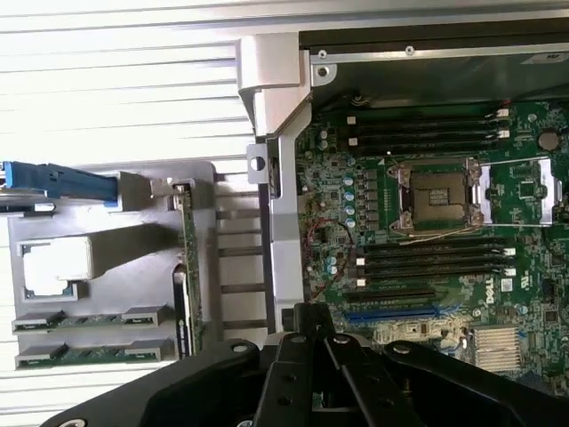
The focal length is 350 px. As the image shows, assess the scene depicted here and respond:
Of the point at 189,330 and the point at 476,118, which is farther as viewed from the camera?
the point at 476,118

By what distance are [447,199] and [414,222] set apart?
0.041 metres

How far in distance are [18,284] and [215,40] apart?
0.327 m

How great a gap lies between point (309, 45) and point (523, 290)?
1.092 ft

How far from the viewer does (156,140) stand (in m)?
0.365

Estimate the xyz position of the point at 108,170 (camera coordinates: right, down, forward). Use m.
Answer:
(-0.184, -0.049, 0.363)

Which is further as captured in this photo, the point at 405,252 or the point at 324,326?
the point at 405,252

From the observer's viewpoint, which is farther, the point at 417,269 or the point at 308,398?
the point at 417,269

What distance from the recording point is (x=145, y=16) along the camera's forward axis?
0.360m

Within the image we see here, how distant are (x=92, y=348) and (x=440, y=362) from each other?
1.225ft

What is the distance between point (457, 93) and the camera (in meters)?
0.318

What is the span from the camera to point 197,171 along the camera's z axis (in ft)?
1.193

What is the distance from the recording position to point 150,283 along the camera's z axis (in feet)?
1.188

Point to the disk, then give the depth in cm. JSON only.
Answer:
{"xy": [58, 181], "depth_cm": 24.1}

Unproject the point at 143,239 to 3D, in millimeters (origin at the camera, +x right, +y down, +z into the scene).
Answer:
(-132, 21, 328)

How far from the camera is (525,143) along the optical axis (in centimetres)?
35.3

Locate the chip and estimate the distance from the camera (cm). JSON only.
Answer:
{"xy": [54, 265], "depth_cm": 22.3}

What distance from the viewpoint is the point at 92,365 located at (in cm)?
34.1

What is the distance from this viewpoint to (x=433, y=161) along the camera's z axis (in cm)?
35.1
